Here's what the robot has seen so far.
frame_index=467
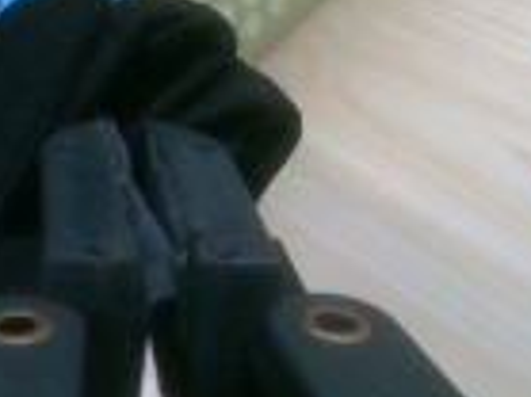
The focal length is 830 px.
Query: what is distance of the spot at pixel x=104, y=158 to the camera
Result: About 3.6 inches.
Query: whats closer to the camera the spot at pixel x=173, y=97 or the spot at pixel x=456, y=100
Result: The spot at pixel x=173, y=97.
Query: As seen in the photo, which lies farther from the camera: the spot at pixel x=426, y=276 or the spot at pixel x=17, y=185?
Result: The spot at pixel x=426, y=276.
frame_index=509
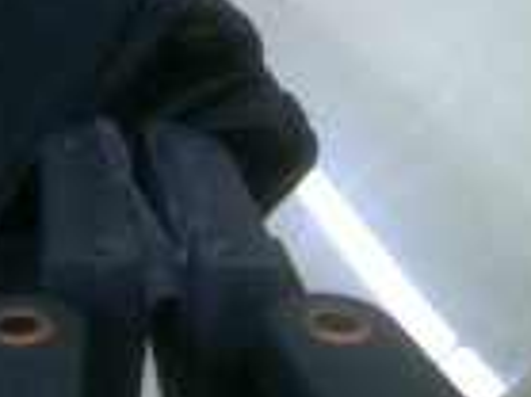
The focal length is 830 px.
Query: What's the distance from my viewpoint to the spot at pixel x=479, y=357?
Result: About 7.0 inches.
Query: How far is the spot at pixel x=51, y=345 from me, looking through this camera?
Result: About 2.6 inches.
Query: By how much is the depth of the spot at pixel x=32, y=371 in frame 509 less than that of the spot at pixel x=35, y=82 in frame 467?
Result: 1.5 inches.
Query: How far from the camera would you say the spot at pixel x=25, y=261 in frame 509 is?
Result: About 3.3 inches.
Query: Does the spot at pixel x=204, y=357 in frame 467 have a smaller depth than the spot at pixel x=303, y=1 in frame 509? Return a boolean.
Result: True
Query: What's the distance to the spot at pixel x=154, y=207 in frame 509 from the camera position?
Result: About 3.5 inches.
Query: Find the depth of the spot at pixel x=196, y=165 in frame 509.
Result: About 3.6 inches.
